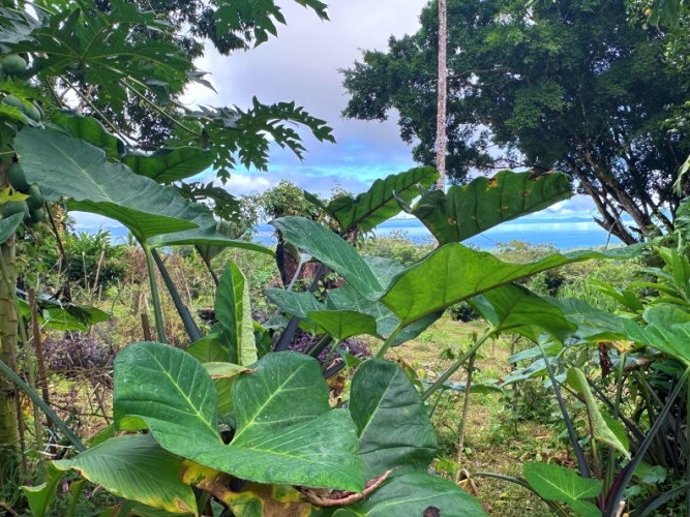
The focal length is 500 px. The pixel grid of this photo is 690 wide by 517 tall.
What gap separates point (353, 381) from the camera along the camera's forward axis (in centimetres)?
56

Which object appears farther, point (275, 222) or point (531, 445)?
point (531, 445)

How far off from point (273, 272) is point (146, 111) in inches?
203

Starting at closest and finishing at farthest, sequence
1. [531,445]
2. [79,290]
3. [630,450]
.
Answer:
[630,450] → [531,445] → [79,290]

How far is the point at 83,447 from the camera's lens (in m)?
0.61

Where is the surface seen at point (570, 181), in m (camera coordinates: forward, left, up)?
(0.75, -0.34, 0.12)

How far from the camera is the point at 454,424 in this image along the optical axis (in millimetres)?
2471

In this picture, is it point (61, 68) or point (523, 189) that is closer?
point (523, 189)

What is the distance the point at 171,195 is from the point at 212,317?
203 centimetres

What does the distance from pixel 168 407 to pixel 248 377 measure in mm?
94

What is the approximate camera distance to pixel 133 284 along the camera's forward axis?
15.4ft

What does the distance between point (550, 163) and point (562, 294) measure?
5966 millimetres

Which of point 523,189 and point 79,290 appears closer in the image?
point 523,189

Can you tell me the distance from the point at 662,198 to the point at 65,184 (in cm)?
1253

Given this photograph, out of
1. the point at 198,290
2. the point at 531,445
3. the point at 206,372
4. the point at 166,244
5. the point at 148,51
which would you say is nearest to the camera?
the point at 206,372

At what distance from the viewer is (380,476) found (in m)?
0.52

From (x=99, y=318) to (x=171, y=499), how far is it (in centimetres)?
99

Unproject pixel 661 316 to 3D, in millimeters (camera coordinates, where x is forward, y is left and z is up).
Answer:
(1006, -647, -119)

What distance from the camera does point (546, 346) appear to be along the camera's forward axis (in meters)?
1.56

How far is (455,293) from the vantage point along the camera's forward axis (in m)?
0.58

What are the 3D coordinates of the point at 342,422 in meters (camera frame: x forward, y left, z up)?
(0.44, 0.00, -0.14)

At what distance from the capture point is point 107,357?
181 cm

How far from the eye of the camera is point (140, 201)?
0.71 meters
